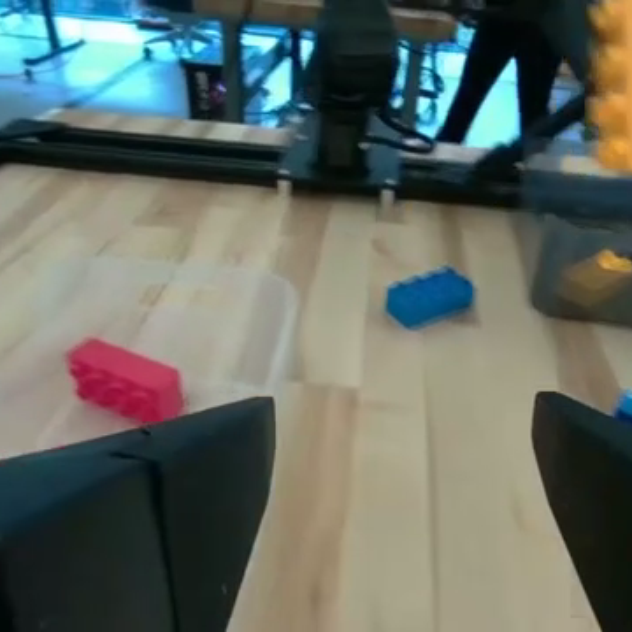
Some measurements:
If this photo were printed and then turned round through a full circle, which side would the blue block near (429, 297) be on, right or left?
Options: left | right
right

To set a cup down as far from the blue block near (429, 297) as possible, which side of the image should it go on, left or right?
Options: left | right
left

